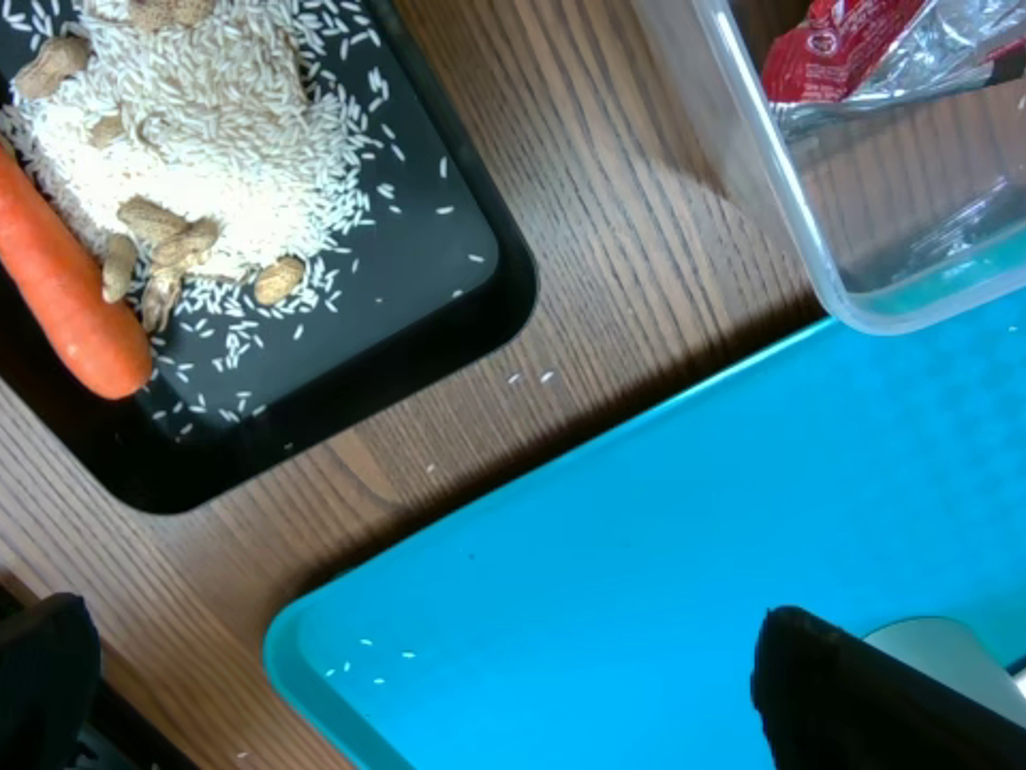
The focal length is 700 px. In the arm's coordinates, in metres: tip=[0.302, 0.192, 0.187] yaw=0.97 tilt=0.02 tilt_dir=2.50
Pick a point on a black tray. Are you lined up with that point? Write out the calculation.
Black tray: pixel (432, 306)
Where the gripper would land: (426, 261)
Gap right in the picture ≈ 0.002 m
Gap up in the picture ≈ -0.019 m
Picture right, in the arm's axes = (cos(yaw), sin(yaw)) = (cos(0.97), sin(0.97)) = (0.565, 0.825)
Picture up, in the arm's axes = (-sin(yaw), cos(yaw)) = (-0.825, 0.565)
Move = gap right × picture right + gap up × picture up = 0.002 × (0.565, 0.825) + (-0.019) × (-0.825, 0.565) = (0.017, -0.009) m
Goal = tip + move = (0.302, 0.192) + (0.017, -0.009) = (0.319, 0.183) m
Length of the move = √(0.017² + (-0.009)²) = 0.019 m
Lined up (within 0.02 m)? 0.019 < 0.02, so yes
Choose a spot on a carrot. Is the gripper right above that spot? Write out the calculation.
Carrot: pixel (95, 334)
Where the gripper would land: (426, 261)
Gap right in the picture ≈ -0.123 m
Gap up in the picture ≈ -0.022 m
Picture right, in the arm's axes = (cos(yaw), sin(yaw)) = (cos(0.97), sin(0.97)) = (0.565, 0.825)
Picture up, in the arm's axes = (-sin(yaw), cos(yaw)) = (-0.825, 0.565)
Move = gap right × picture right + gap up × picture up = -0.123 × (0.565, 0.825) + (-0.022) × (-0.825, 0.565) = (-0.051, -0.114) m
Goal = tip + move = (0.302, 0.192) + (-0.051, -0.114) = (0.251, 0.078) m
Length of the move = √((-0.051)² + (-0.114)²) = 0.125 m
Lined up (within 0.02 m)? 0.125 ≥ 0.02, so no
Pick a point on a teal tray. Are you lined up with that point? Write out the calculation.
Teal tray: pixel (864, 482)
Where the gripper would land: (426, 261)
Gap right in the picture ≈ 0.199 m
Gap up in the picture ≈ -0.099 m
Picture right, in the arm's axes = (cos(yaw), sin(yaw)) = (cos(0.97), sin(0.97)) = (0.565, 0.825)
Picture up, in the arm's axes = (-sin(yaw), cos(yaw)) = (-0.825, 0.565)
Move = gap right × picture right + gap up × picture up = 0.199 × (0.565, 0.825) + (-0.099) × (-0.825, 0.565) = (0.194, 0.108) m
Goal = tip + move = (0.302, 0.192) + (0.194, 0.108) = (0.496, 0.300) m
Length of the move = √(0.194² + 0.108²) = 0.222 m
Lined up (within 0.02 m)? 0.222 ≥ 0.02, so no
